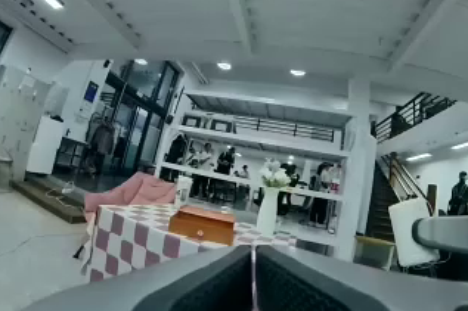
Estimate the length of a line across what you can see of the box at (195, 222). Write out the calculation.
True size ~ 23.3 cm
Endpoints: (171, 218), (234, 230)
Size in pixels = sqrt((234 - 171)**2 + (230 - 218)**2) = 64 px
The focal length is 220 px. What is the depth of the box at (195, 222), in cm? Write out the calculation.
Distance from the camera = focal length * true size / size in pixels = 220 * 23.3 / 64 = 80.1 cm
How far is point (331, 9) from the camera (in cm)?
214.2
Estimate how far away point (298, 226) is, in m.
2.401
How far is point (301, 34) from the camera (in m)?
2.673
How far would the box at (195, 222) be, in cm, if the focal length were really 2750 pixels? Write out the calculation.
Distance from the camera = focal length * true size / size in pixels = 2750 * 23.3 / 64 = 1001.2 cm
